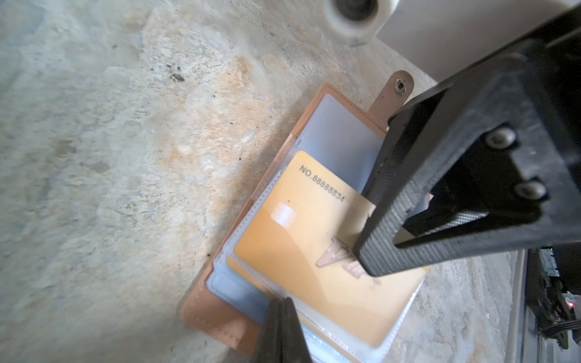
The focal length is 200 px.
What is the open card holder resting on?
A mottled grey surface
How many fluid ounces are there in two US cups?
There are 16 US fluid ounces in two US cups.
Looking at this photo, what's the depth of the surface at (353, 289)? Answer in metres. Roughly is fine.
About 0.09 m.
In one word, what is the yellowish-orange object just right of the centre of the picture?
Card
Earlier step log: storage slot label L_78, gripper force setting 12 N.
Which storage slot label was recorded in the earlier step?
L_78
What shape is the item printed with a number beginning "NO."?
It is a flat rectangle with rounded corners.
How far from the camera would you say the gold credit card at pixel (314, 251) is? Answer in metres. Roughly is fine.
0.09 m, roughly.
